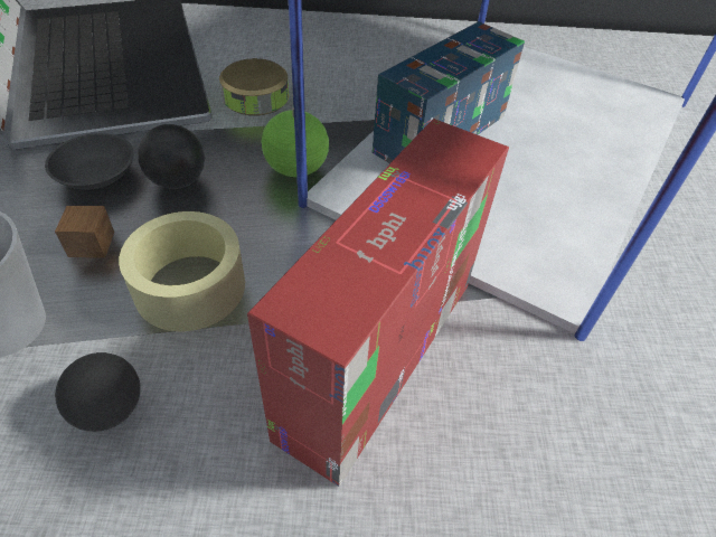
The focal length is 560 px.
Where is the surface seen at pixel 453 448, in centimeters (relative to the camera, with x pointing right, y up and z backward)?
(7.2, -13.6, -42.2)

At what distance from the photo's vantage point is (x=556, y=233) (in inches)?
22.22

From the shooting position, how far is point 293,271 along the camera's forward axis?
31.7 centimetres

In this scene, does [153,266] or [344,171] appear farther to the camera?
[344,171]

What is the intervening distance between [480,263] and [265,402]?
10.21 inches

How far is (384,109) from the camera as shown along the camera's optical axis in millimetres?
584

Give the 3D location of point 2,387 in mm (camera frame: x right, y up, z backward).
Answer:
(-280, -94, -439)

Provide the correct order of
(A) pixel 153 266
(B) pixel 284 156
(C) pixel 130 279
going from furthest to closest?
(B) pixel 284 156 > (A) pixel 153 266 > (C) pixel 130 279

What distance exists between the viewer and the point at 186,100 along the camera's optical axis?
0.691 metres

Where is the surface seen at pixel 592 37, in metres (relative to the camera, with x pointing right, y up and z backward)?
(0.369, 0.363, -0.877)

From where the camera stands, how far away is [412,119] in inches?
22.20

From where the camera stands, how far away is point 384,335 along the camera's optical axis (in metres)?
0.318

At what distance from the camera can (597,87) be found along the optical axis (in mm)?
754

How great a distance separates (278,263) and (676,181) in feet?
1.106

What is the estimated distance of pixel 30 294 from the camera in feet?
1.459

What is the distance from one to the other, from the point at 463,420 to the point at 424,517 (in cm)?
8.2

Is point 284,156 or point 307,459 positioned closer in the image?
point 307,459

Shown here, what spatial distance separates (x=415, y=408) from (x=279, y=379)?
15.1 cm

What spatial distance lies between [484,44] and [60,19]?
0.617 m

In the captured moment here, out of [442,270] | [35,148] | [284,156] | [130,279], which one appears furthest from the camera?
[35,148]

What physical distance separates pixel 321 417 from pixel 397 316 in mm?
77

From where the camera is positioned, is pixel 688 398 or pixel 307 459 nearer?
pixel 307 459

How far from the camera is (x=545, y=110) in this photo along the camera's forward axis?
2.338 feet
